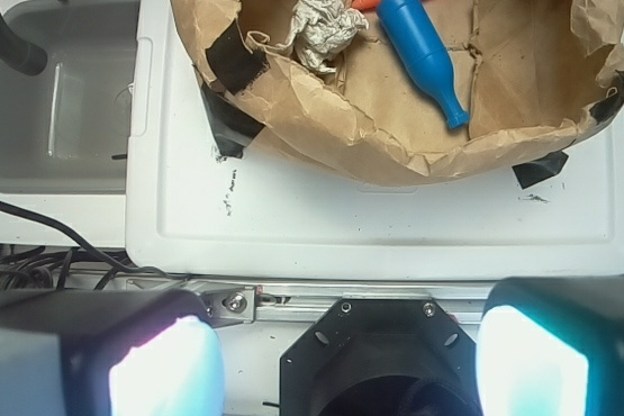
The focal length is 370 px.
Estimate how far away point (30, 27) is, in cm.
33.9
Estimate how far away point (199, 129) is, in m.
0.296
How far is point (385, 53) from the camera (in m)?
0.294
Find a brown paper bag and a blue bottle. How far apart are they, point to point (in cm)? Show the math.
Brown paper bag: at (532, 37), depth ≈ 29.2 cm
Blue bottle: at (409, 28), depth ≈ 26.9 cm
Gap across the image ≈ 10.5 cm
Depth gap = 29.2 − 26.9 = 2.3 cm
Straight-line distance = √(gap across the image² + depth gap²) = √(10.5² + 2.3²) = 10.7 cm
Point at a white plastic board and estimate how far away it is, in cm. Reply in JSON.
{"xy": [254, 216], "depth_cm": 28.9}
